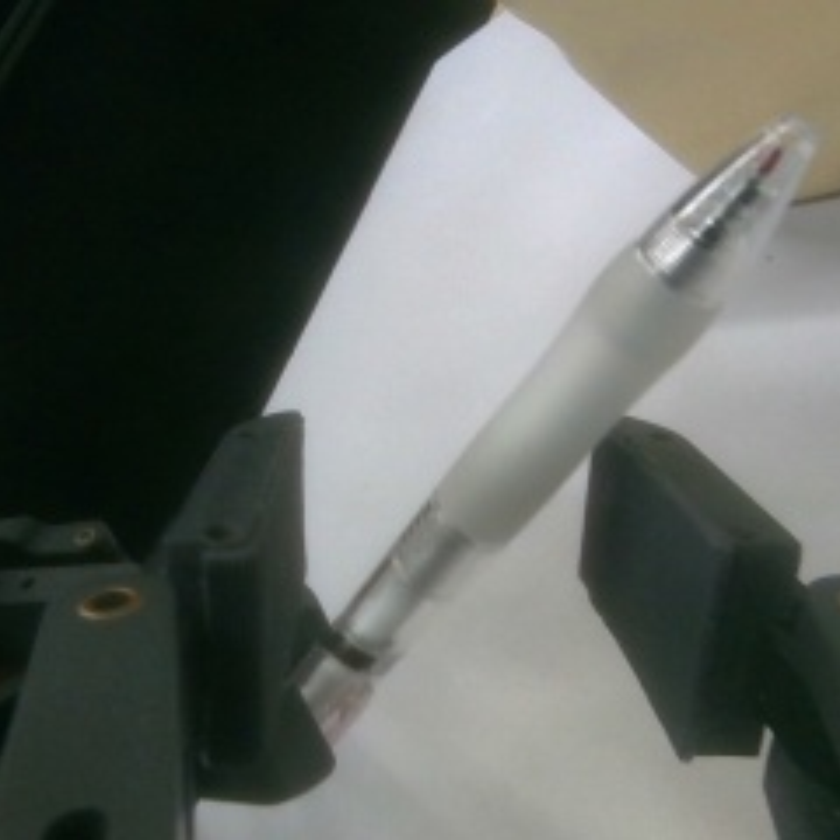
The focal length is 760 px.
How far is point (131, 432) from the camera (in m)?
1.195
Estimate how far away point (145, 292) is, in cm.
119.1
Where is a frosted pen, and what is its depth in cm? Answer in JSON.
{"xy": [652, 299], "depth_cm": 7.3}
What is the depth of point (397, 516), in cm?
30.1
